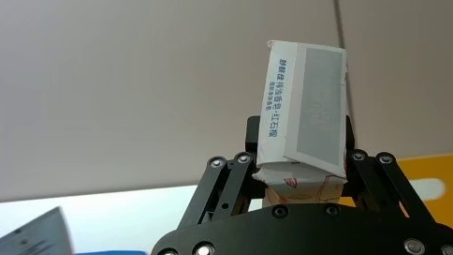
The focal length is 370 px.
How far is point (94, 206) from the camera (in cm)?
60.6
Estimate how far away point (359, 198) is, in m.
0.146
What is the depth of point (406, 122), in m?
0.510
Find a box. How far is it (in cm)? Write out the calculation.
Pixel: (300, 162)
Endpoints: (260, 122), (344, 122)
Span in pixels = 344 - 260 = 84 px
Real span ≈ 3.4 cm
Distance from the camera = focal length * real span / span in pixels = 370 * 3.4 / 84 = 15.0 cm
